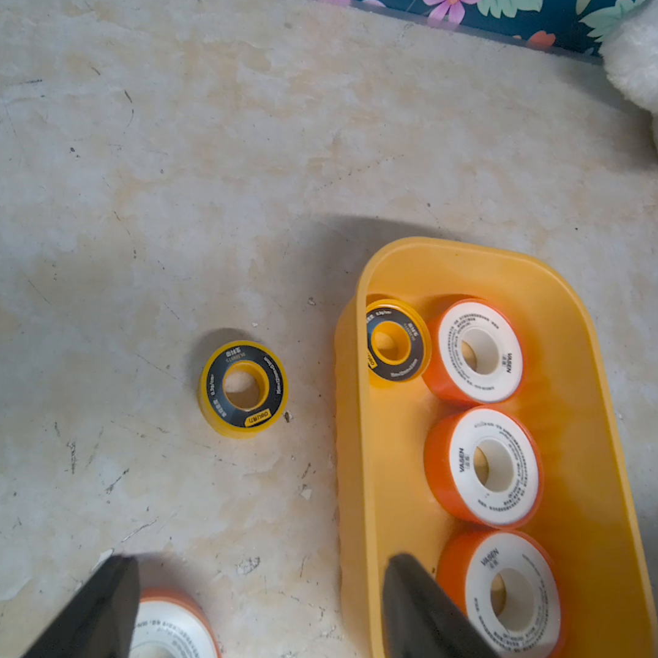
The yellow storage box at x=589, y=456 lies roughly 10 inches from the fingertips.
